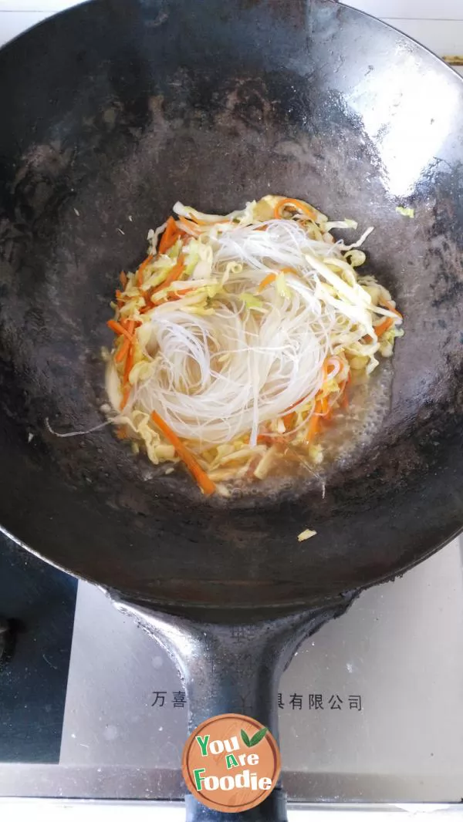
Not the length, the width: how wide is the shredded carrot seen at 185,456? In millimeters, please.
7 mm.
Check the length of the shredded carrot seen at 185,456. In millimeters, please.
62 mm.
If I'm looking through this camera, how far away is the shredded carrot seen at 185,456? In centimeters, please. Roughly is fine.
48 cm.
